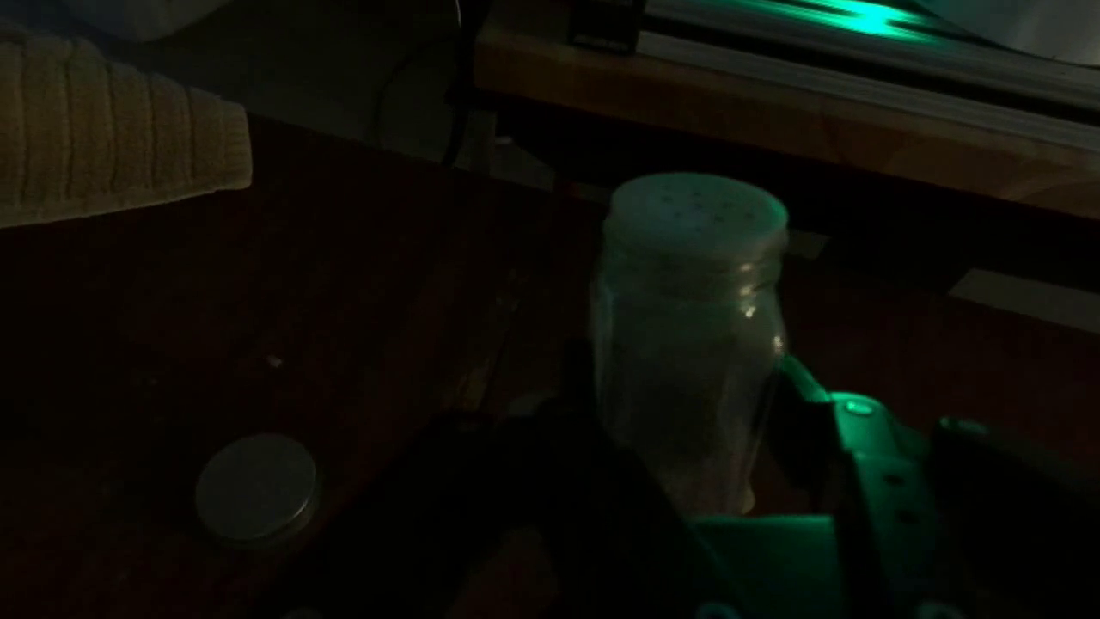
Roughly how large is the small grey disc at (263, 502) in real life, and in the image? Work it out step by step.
Real size: about 4.5 cm
Edges: (230, 443), (285, 540)
Size in the image = sqrt((285 - 230)^2 + (540 - 443)^2) = 112 px
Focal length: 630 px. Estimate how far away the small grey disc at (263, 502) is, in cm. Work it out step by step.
Distance = focal length * real size / size in the image = 630 * 4.5 / 112 = 25.3 cm
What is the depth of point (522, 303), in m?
0.327
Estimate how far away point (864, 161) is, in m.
0.361
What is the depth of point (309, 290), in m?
0.316
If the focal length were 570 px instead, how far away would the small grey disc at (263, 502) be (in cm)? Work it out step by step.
Distance = focal length * real size / size in the image = 570 * 4.5 / 112 = 22.9 cm
